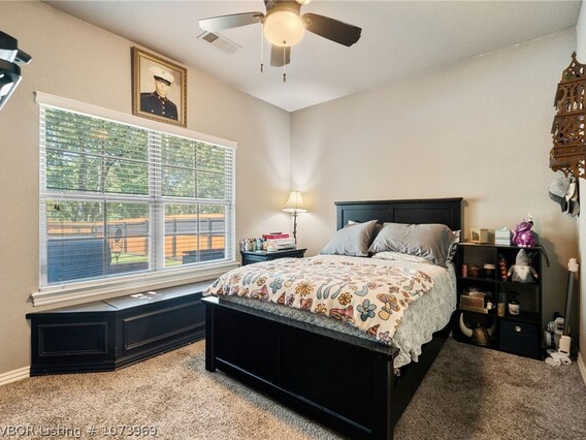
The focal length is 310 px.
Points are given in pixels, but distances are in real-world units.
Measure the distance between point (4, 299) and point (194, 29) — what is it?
2667 millimetres

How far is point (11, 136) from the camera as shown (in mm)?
2369

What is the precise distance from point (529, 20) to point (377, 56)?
130cm

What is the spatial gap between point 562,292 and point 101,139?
4.44 meters

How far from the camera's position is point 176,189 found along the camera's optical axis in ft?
11.3

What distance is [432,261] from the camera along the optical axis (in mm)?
2738

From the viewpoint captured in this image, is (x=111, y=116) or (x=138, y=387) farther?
(x=111, y=116)

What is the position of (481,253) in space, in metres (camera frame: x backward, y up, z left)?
(-3.09, -0.35, -1.95)

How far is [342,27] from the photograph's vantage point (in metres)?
2.00

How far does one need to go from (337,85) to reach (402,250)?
226 centimetres

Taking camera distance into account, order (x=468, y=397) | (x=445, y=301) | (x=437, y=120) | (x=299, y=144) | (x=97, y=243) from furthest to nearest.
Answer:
(x=299, y=144)
(x=437, y=120)
(x=97, y=243)
(x=445, y=301)
(x=468, y=397)

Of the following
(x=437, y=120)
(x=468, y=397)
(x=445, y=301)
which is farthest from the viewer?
(x=437, y=120)

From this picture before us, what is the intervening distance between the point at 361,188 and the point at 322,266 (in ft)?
6.11

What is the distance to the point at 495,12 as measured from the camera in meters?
2.47

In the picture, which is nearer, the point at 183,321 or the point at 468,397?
the point at 468,397

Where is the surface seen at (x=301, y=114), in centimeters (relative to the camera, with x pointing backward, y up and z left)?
(-470, 163, -14)

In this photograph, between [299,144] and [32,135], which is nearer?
[32,135]

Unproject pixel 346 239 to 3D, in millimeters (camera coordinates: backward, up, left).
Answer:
(-3397, -214, -599)

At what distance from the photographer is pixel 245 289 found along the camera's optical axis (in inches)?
85.5

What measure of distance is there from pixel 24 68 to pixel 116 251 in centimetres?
160

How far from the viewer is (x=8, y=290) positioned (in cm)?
237

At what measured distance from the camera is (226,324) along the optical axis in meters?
2.29

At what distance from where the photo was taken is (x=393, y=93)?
376 centimetres
